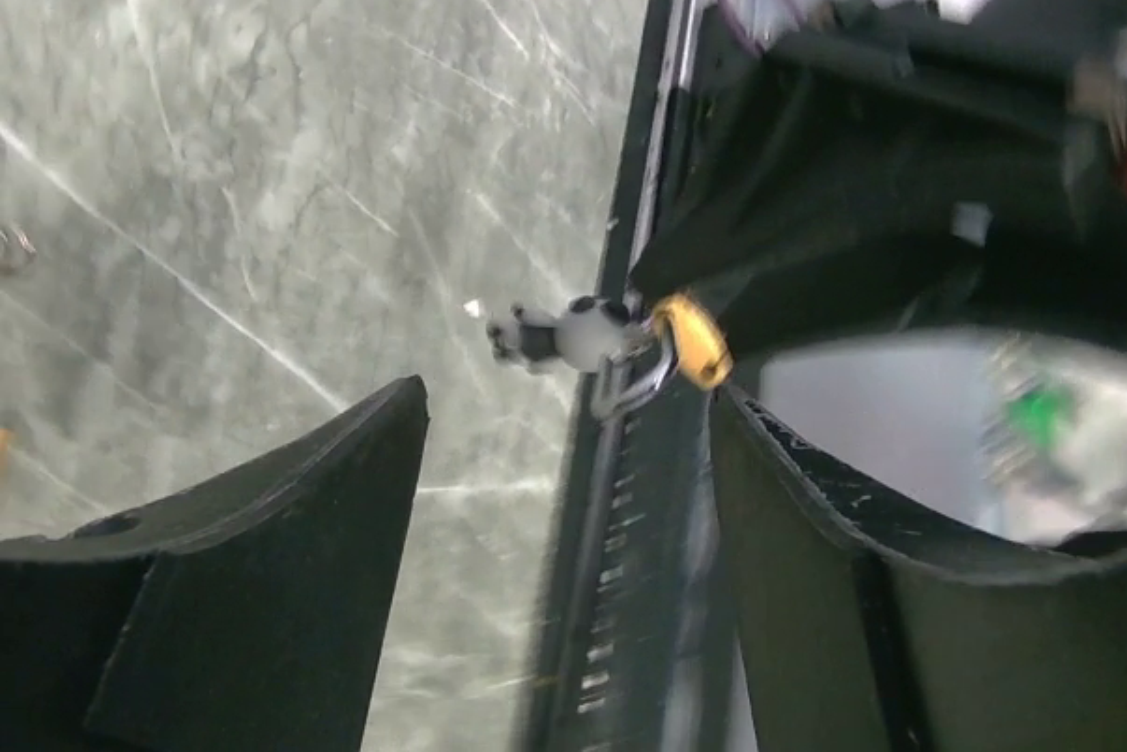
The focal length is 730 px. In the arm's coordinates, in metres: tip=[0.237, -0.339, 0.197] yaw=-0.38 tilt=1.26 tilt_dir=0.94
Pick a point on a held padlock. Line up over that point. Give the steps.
Held padlock: pixel (696, 343)
Spot straight below the gripper: (293, 460)
Offset right in the picture ≈ 0.064 m
Offset up in the picture ≈ 0.028 m
Picture right, in the arm's axes = (cos(yaw), sin(yaw)) = (cos(-0.38), sin(-0.38)) = (0.929, -0.371)
Picture up, in the arm's axes = (-sin(yaw), cos(yaw)) = (0.371, 0.929)
Move = offset right × picture right + offset up × picture up = 0.064 × (0.929, -0.371) + 0.028 × (0.371, 0.929) = (0.070, 0.002) m
New position = tip + move = (0.237, -0.339) + (0.070, 0.002) = (0.307, -0.337) m
Distance to move = √(0.070² + 0.002²) = 0.070 m
Lined up before moving (within 0.02 m)? 0.070 ≥ 0.02, so no
